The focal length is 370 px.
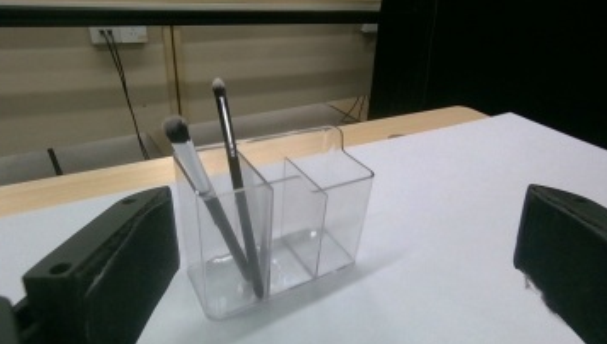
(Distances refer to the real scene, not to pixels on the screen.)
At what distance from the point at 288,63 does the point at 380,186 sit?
4.535ft

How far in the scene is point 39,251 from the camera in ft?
0.956

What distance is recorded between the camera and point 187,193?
217 mm

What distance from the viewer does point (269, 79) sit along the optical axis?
1.672 m

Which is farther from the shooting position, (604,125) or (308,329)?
(604,125)

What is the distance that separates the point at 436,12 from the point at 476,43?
23.5 centimetres

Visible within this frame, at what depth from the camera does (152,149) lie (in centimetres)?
178.7

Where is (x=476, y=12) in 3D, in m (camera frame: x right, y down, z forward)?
(0.604, -0.554, 1.277)

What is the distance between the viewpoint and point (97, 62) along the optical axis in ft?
4.077

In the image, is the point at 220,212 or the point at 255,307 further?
the point at 255,307

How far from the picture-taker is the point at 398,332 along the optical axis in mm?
251

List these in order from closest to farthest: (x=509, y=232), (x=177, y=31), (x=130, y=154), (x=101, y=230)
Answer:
1. (x=101, y=230)
2. (x=509, y=232)
3. (x=177, y=31)
4. (x=130, y=154)

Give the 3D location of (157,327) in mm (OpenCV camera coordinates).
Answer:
(-96, 102, 241)

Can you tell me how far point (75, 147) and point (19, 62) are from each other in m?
0.753

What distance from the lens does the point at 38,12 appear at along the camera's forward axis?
82.0 centimetres

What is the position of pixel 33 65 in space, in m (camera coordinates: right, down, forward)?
(-0.839, -0.330, 1.152)

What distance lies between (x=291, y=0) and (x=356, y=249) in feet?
4.649

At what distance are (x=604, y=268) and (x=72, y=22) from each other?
1050 millimetres

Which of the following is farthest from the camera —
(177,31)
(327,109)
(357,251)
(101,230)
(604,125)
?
(327,109)

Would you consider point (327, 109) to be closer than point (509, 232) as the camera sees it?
No

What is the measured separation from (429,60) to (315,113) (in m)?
0.961

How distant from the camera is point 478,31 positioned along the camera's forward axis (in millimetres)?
1284

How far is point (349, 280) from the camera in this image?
290mm
